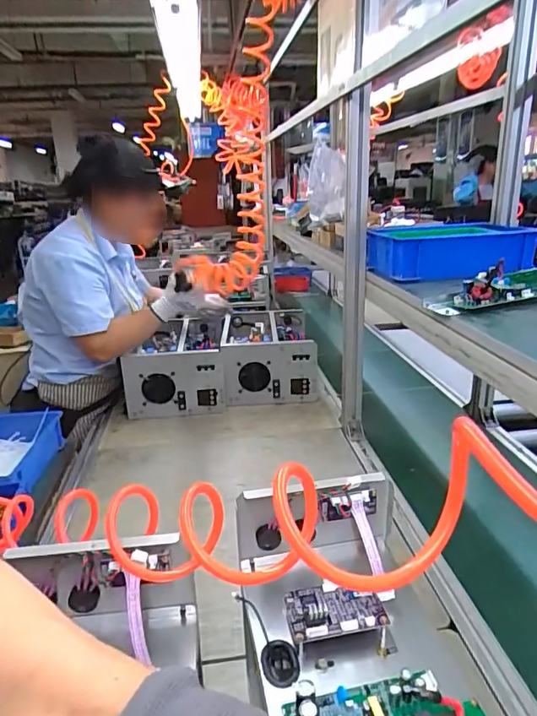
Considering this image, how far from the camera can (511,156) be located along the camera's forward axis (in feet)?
3.527

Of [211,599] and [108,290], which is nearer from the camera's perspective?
[211,599]

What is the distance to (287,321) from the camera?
5.386 feet

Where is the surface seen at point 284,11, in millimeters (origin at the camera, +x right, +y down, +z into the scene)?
(39, -819, 1169)

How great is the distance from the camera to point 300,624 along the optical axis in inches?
18.53

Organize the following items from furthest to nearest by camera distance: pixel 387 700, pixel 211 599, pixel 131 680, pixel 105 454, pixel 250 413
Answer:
pixel 250 413 > pixel 105 454 > pixel 211 599 > pixel 387 700 > pixel 131 680

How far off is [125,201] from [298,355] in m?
0.650

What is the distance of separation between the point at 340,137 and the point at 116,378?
143.7 cm

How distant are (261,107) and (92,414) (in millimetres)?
1194

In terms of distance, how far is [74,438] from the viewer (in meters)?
1.276

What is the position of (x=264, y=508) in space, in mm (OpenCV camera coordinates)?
(-4, 166, 546)

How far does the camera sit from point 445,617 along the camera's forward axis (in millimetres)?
711

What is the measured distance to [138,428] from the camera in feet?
4.230

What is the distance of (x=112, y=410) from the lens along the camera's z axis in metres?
1.385

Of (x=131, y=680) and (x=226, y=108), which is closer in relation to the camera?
(x=131, y=680)

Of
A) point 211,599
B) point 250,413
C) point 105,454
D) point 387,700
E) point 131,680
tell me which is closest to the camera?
point 131,680

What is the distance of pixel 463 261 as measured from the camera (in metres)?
0.982

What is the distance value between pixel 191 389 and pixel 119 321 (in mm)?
257

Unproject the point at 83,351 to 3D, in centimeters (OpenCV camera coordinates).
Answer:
(-46.4, -1.6, 123.8)

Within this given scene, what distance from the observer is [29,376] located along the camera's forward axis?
4.319 ft

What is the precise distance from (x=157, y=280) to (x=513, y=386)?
1.441 meters

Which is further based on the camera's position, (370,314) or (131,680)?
(370,314)

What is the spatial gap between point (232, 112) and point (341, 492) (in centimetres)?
180.6
